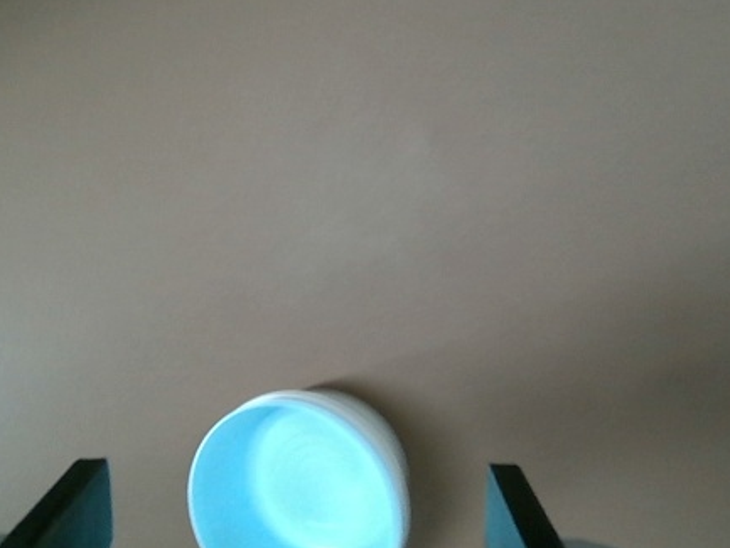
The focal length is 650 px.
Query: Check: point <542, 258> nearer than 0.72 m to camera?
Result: Yep
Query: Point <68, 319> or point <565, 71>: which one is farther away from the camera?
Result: Point <68, 319>, by depth.
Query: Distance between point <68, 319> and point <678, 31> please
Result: About 0.411 m, straight-line.
